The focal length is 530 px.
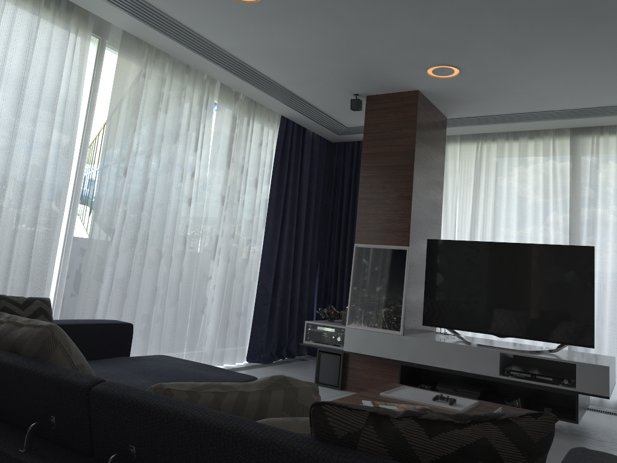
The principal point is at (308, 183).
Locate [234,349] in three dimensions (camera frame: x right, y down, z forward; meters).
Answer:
(-0.70, 1.56, 5.03)

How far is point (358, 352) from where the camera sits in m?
4.33

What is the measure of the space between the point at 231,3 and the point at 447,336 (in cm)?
319

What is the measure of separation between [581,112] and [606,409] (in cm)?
261

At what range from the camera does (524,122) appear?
16.9 feet

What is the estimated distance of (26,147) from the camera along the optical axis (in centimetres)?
343

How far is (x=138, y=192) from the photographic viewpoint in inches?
162

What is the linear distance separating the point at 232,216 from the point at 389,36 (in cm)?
230

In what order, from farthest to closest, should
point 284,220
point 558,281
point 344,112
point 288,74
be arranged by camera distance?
point 284,220 > point 344,112 > point 288,74 > point 558,281

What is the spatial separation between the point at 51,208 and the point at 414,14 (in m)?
2.68

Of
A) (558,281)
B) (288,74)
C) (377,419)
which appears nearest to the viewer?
(377,419)

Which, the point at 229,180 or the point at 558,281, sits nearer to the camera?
the point at 558,281

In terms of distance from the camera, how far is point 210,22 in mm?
3688

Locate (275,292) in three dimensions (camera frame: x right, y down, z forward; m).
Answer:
(-0.35, 1.15, 5.62)

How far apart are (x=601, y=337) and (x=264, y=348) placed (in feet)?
10.3

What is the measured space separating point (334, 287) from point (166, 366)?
3.44 m

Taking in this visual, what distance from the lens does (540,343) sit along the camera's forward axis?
5069mm

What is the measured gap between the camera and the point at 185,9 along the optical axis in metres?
3.54

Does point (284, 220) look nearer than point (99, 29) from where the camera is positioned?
No

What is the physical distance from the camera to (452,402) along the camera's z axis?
2.54 m

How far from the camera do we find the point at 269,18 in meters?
3.55

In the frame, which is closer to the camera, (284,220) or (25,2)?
(25,2)

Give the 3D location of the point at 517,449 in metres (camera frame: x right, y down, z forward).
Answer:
(0.34, 0.43, 0.87)
